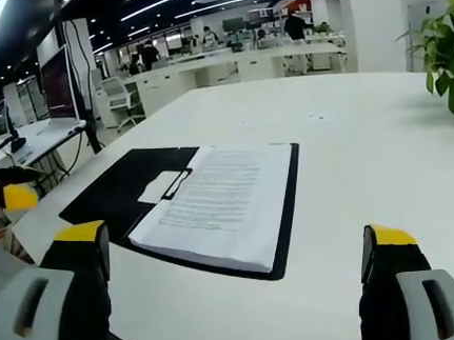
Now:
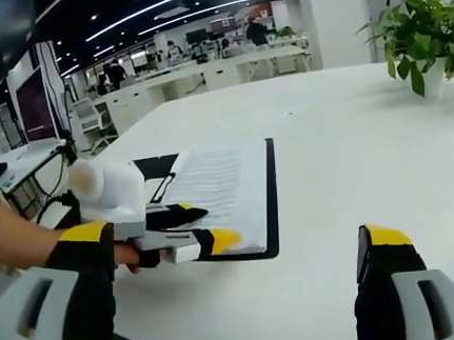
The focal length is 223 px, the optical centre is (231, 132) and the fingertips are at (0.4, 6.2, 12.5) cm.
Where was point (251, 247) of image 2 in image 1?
[256, 265]
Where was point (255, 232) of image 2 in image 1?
[263, 246]
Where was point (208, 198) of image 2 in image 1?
[220, 200]
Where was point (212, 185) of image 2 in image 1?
[227, 187]
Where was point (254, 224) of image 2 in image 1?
[264, 237]
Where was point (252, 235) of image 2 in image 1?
[259, 250]
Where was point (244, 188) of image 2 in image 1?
[260, 195]
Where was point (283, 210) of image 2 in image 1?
[298, 225]
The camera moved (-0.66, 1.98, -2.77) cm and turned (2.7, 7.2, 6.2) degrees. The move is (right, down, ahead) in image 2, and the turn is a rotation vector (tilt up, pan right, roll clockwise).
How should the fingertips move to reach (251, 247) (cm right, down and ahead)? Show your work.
Same point in image 1: (256, 265)
Lens distortion: too large to triangulate
Depth: about 24.9 cm
Right of the camera: about 2.5 cm
Down from the camera: about 14.4 cm
Offset = (right, down, depth) - fingertips = (2.5, 14.4, 24.9) - (0.4, 6.2, 12.5) = (2.1, 8.2, 12.4) cm
If I closed now, would that point be between the fingertips? no
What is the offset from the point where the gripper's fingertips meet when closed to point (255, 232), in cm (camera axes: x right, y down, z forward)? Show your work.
Same point in image 1: (263, 246)
Lens distortion: too large to triangulate
Depth: about 26.6 cm
Right of the camera: about 3.1 cm
Down from the camera: about 13.0 cm
Offset = (right, down, depth) - fingertips = (3.1, 13.0, 26.6) - (0.4, 6.2, 12.5) = (2.7, 6.8, 14.1) cm
If I closed now, would that point be between the fingertips? no
